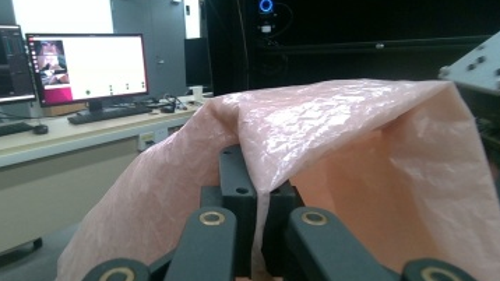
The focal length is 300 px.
Operator: Would the monitor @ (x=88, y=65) be too wide for fingers opened to 46 centimeters? Reply YES or NO.
Robot: NO
Operator: To be centred horizontally in the shot, must the monitor move to the right or to the left?
Robot: right
